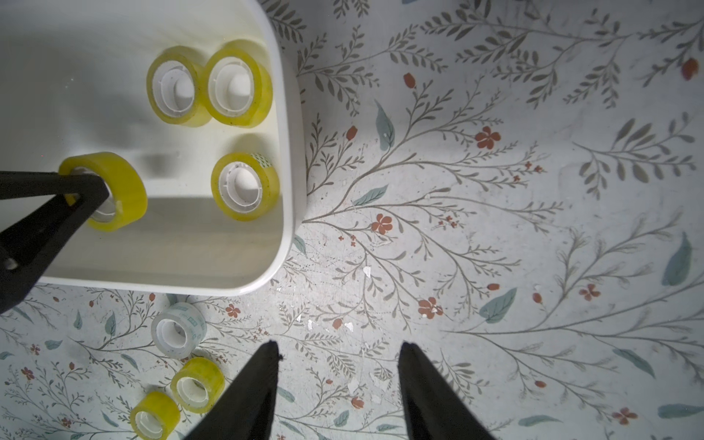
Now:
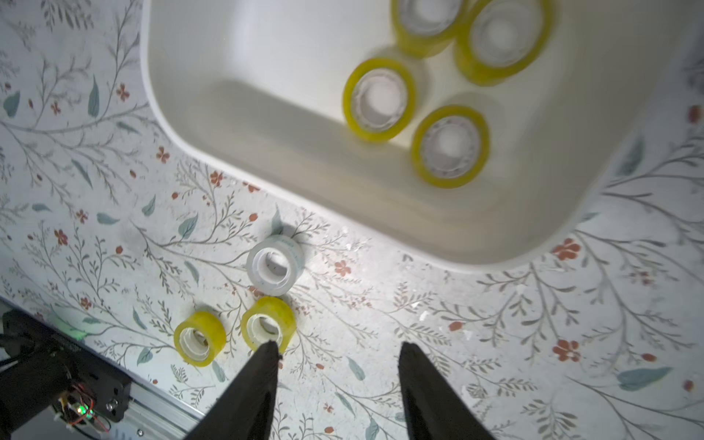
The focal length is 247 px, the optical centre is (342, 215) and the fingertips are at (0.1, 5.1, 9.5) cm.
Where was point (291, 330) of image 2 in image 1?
[217, 381]
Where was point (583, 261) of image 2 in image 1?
[399, 228]
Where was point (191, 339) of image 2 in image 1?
[149, 421]
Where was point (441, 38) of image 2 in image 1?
[194, 108]
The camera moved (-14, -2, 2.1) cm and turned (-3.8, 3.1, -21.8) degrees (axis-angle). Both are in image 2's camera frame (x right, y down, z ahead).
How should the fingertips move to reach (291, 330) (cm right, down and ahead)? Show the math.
Same point in image 1: (217, 381)
Lens distortion: small
With the camera's turn undone = (217, 381) rotated by (3.8, -3.1, 21.8) degrees = (154, 304)
Disparity in x = 154 - 291 = -137 px
Pixels from centre = 154 - 342 = -188 px
Depth = (focal length * move right - pixels from centre * move ahead) / disparity = (247 * (-14) - (-188) * 2.1) / (-137) = (-3458 - (-394.8)) / (-137) = -3063.2 / (-137) = 22.4 cm
Right of the camera ~ -4.6 cm
Down from the camera ~ 9.7 cm
From the fingertips = (right, down, depth) - fingertips = (-4.6, 9.7, 22.4) - (0.1, 5.1, 9.5) = (-4.7, 4.6, 12.9) cm
Between the fingers? no
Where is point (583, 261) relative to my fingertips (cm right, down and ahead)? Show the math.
Same point in image 1: (399, 228)
Lens distortion: small
With the camera's turn undone = (399, 228) rotated by (3.8, -3.1, 21.8) degrees = (380, 229)
Disparity in x = 380 - 583 = -203 px
Pixels from centre = 380 - 342 = 38 px
Depth = (focal length * move right - pixels from centre * move ahead) / disparity = (247 * (-14) - 38 * 2.1) / (-203) = (-3458 - 79.8) / (-203) = -3537.8 / (-203) = 17.4 cm
Right of the camera ~ 17.1 cm
Down from the camera ~ 3.0 cm
From the fingertips = (right, down, depth) - fingertips = (17.1, 3.0, 17.4) - (0.1, 5.1, 9.5) = (17.0, -2.1, 7.9) cm
Between the fingers? no
